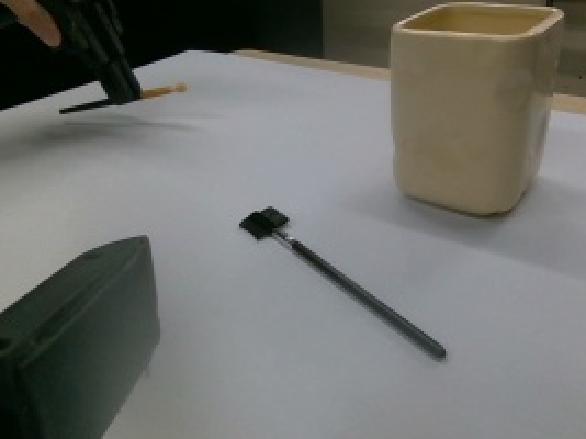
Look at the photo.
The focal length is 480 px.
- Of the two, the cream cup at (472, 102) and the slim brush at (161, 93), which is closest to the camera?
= cream cup
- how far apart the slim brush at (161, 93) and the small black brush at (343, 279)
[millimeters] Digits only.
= 383
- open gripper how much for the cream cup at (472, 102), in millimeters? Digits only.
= 96
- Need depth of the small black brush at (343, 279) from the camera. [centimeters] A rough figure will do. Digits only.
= 26
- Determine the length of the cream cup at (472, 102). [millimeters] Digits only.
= 136
